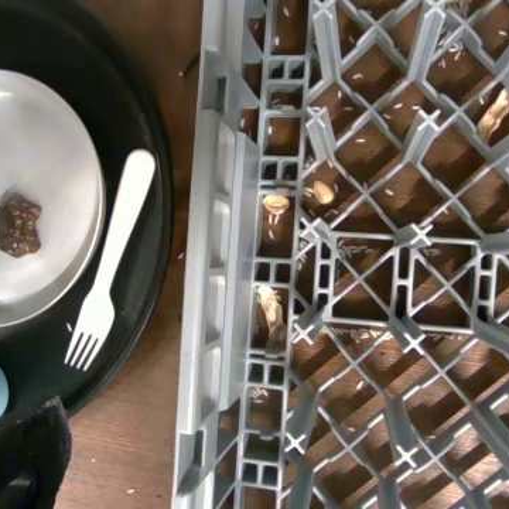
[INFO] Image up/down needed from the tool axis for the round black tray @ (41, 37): Up.
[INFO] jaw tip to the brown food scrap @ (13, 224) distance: 32 cm.
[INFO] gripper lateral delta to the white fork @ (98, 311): 14 cm to the left.
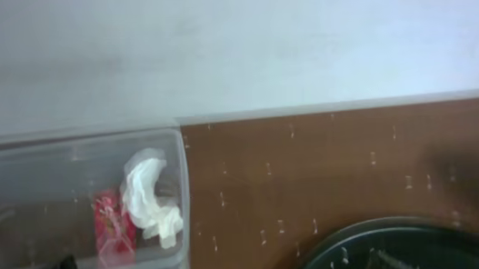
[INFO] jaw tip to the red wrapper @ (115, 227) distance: 32 cm.
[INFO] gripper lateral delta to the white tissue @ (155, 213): 9 cm to the left.
